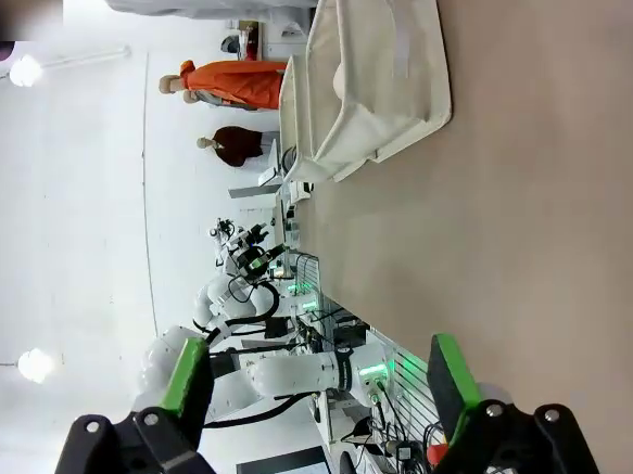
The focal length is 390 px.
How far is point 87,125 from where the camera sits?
4.43 m

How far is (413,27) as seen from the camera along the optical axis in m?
0.43

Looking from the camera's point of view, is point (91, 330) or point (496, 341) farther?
point (91, 330)

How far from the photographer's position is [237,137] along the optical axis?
4.98 meters

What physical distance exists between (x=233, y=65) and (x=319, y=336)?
1.92 m

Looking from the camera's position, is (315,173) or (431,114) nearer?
(431,114)

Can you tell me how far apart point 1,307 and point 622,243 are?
5506 mm

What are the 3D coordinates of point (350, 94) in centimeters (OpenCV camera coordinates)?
(3.5, -15.1, 40.0)

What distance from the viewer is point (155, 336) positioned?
4361mm

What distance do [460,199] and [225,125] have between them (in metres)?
4.99

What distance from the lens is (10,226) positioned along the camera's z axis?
3.93 metres

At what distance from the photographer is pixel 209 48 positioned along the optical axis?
5.05 m

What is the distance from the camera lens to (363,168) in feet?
2.56

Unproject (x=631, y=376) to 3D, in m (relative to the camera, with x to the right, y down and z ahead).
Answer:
(0.217, 0.097, 0.197)

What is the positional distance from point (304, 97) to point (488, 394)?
0.67 meters

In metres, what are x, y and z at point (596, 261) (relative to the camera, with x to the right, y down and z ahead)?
(0.204, 0.018, 0.237)

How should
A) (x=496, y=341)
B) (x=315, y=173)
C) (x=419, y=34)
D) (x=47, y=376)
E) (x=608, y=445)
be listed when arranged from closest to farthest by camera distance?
(x=608, y=445) → (x=496, y=341) → (x=419, y=34) → (x=315, y=173) → (x=47, y=376)

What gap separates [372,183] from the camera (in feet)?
2.40

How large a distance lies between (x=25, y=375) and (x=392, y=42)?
17.422 feet

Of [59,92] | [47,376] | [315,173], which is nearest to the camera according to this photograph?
[315,173]

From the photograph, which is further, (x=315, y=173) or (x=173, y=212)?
(x=173, y=212)

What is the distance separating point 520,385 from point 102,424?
36.1 centimetres

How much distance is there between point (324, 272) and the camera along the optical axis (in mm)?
1215
